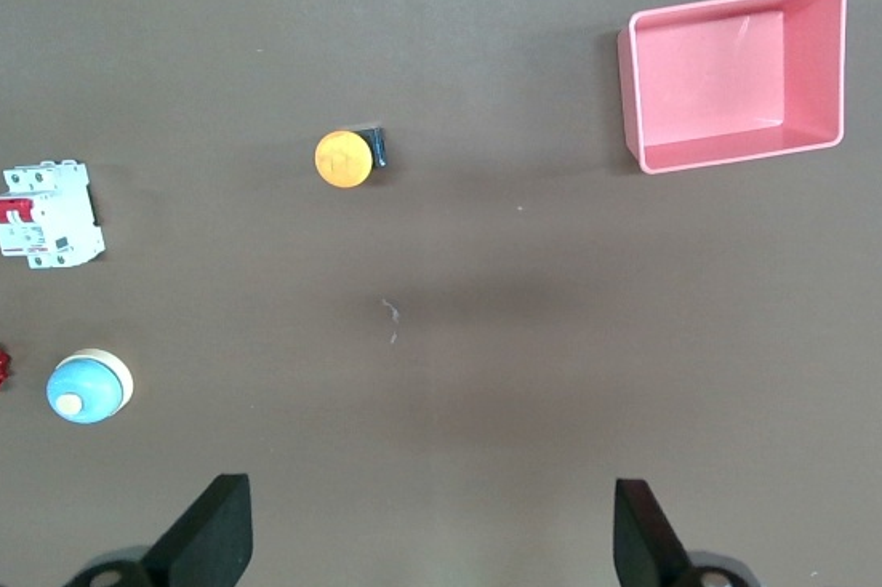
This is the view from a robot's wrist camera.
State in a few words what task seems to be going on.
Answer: Picking up small objects, perhaps to sort
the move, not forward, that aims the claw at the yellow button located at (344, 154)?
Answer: Left by 0.079 m; up by 0.108 m
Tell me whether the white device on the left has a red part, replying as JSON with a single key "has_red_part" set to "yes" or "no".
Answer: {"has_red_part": "yes"}
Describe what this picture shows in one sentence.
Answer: A gripper's two black fingers reach over a grey-brown surface holding a few small objects, including a yellow disc, a white device and a rounded blue item, with an open pink container in the corner.
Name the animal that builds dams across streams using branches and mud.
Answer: The beaver
